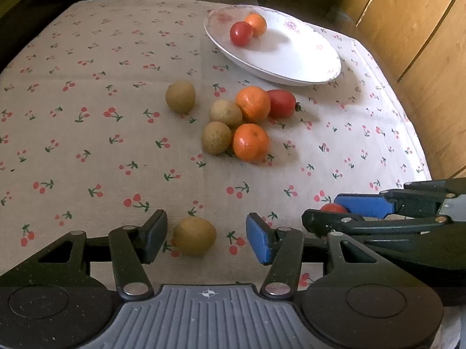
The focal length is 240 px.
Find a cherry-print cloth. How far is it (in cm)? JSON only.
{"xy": [76, 140], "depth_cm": 19.0}
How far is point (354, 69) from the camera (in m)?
0.329
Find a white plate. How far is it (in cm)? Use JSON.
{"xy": [290, 53], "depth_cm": 30.4}
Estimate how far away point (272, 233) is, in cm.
10.8
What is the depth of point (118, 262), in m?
0.073
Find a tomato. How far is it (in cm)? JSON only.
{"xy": [241, 33], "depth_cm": 27.1}
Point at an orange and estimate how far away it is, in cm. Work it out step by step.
Location: (252, 99)
Edge pixels: (246, 87), (263, 119)
Span in pixels = √((263 - 246)² + (119 - 87)²) = 36 px
True span ≈ 3.4 cm
Distance = focal length × true span / span in pixels = 240 × 3.4 / 36 = 22.7 cm
